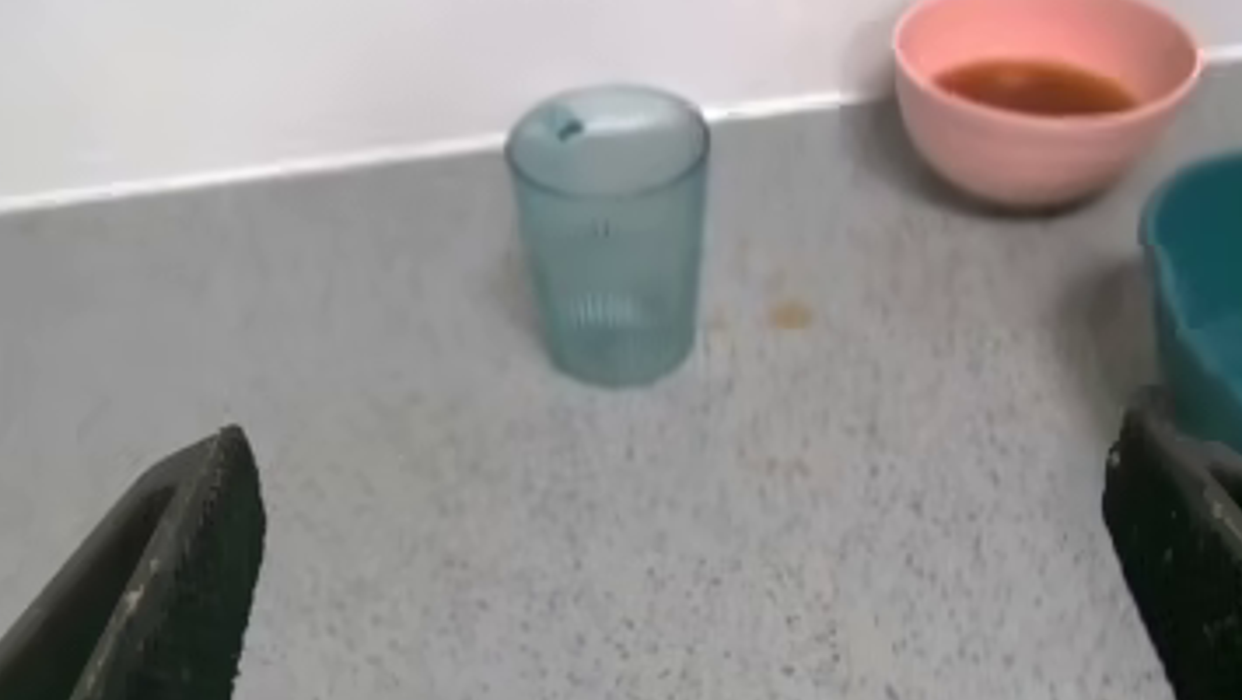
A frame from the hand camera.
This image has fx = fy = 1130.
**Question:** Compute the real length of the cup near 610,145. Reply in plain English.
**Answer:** About 5.1 in, I think.

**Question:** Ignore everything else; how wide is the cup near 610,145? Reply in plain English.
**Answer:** Close to 2.9 in.

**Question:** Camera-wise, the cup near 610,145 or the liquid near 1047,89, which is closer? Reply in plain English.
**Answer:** Closer: the cup

